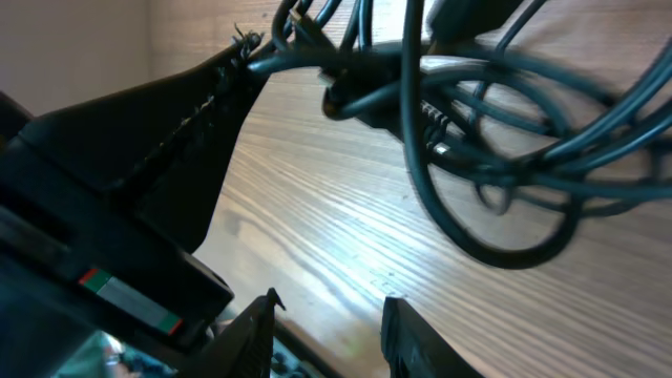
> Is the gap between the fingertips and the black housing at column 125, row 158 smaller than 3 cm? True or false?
false
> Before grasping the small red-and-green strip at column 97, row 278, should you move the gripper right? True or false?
false
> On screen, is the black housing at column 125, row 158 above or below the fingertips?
above
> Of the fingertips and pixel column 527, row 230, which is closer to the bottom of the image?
the fingertips
